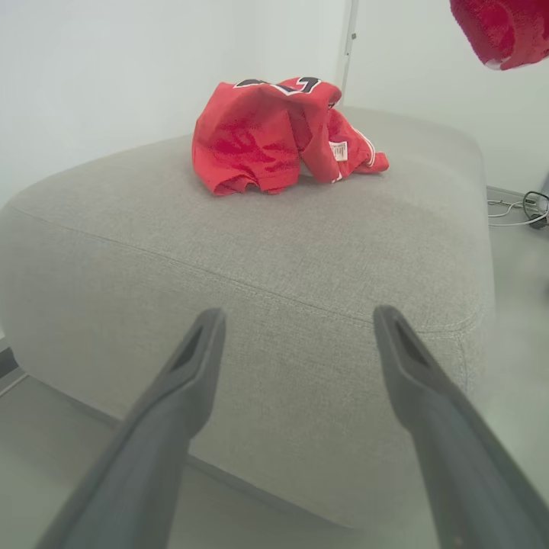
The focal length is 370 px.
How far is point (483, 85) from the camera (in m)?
1.266
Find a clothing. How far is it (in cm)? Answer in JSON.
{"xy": [272, 126], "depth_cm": 36.8}
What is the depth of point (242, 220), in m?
0.346
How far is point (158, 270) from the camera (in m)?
0.321
